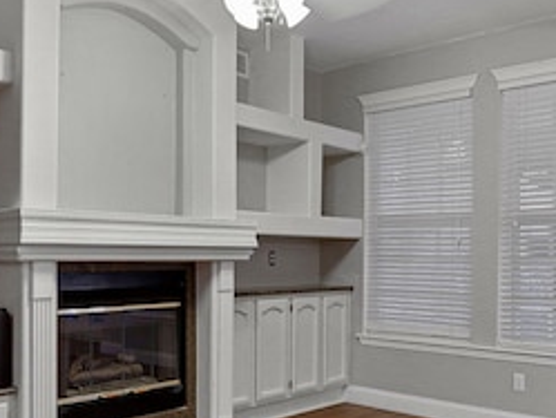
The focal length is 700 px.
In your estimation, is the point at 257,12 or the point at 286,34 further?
the point at 286,34

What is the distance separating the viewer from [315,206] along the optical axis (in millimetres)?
5140

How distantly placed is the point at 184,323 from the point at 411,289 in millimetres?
1954

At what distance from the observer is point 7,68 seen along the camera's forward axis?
10.7ft

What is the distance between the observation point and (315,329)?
5169mm

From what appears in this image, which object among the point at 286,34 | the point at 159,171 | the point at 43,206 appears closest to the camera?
the point at 43,206

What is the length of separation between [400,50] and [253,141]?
1331 mm

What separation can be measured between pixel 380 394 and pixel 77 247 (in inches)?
115

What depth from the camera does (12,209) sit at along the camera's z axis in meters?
3.21

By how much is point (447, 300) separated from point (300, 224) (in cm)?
121

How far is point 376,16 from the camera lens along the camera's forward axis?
4.67 m

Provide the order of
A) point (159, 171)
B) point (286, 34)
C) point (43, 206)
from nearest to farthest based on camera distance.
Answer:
point (43, 206) → point (159, 171) → point (286, 34)

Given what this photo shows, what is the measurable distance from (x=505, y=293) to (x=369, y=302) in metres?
1.09

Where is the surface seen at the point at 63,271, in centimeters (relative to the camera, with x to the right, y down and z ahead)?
(-112, 33, 355)

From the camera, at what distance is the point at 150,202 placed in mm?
4067

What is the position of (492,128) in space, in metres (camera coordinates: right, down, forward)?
(1.44, -0.53, 4.96)

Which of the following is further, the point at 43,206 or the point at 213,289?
the point at 213,289

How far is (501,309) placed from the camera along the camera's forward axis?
4.86 metres

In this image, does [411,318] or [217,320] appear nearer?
[217,320]

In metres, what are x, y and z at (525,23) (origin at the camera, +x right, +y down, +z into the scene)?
(1.61, -1.20, 4.85)

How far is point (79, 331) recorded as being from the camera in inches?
144

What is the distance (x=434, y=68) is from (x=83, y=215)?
9.88 feet

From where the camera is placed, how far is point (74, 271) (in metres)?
3.61
